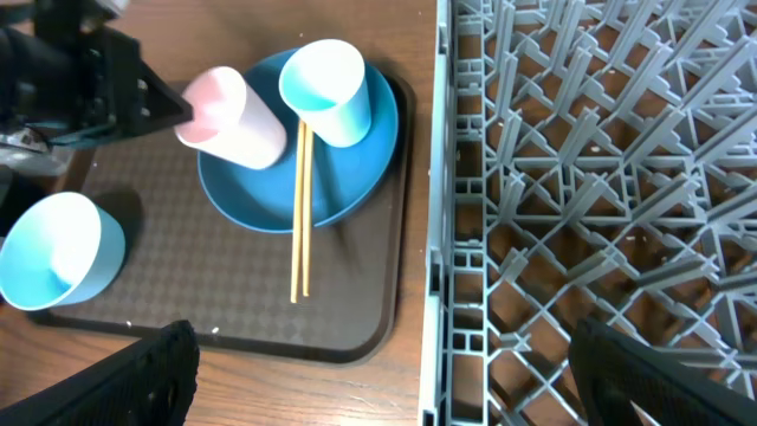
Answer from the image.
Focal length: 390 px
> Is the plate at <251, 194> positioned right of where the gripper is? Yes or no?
no
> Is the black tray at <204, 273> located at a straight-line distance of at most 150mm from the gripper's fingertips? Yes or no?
no
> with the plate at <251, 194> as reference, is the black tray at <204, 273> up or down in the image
down
